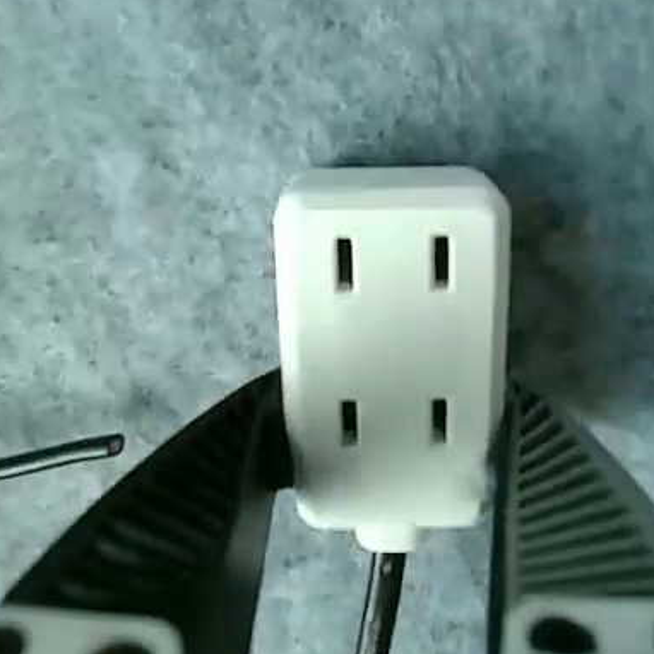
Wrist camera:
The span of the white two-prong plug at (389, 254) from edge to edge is 1.2 inches.
